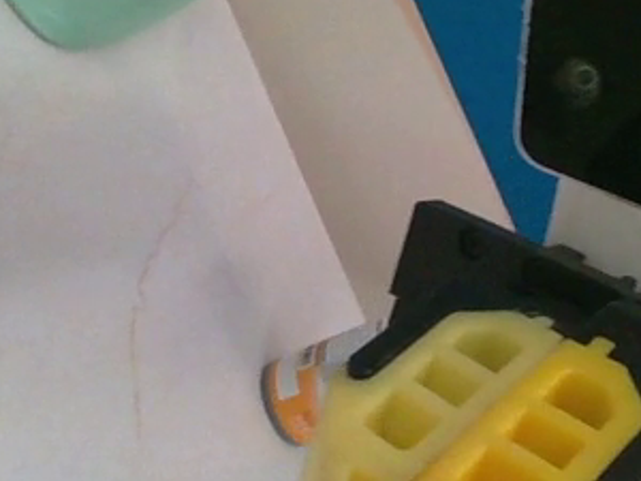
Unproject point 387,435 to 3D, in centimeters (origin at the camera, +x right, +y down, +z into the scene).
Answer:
(1.1, 3.1, 13.4)

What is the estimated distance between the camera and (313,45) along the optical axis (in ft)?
2.366

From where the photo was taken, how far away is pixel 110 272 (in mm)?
397

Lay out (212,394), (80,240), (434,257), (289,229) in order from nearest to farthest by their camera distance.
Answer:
(434,257), (80,240), (212,394), (289,229)

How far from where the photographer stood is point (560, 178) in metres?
0.167

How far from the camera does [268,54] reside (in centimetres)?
73.3

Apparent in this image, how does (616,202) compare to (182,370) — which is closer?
(616,202)

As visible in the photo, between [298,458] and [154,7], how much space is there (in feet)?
0.857

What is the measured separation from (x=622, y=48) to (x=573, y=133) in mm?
18

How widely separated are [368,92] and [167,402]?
0.389m

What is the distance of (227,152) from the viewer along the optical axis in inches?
22.25

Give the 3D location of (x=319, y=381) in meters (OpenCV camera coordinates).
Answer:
(-0.001, 0.077, 0.462)

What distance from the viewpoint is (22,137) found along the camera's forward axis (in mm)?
379

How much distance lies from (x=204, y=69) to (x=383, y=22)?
0.188 metres

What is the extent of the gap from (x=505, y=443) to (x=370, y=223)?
596 millimetres

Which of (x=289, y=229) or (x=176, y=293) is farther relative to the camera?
(x=289, y=229)

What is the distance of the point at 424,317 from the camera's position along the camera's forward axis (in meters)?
0.156

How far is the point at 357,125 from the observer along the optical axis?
716 millimetres

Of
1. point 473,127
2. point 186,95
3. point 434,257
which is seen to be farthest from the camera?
point 473,127

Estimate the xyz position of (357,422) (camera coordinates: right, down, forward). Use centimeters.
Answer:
(0.6, 2.8, 13.1)

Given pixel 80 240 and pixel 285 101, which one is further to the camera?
pixel 285 101

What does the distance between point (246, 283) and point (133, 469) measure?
17.5cm

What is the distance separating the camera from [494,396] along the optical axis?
0.136 m
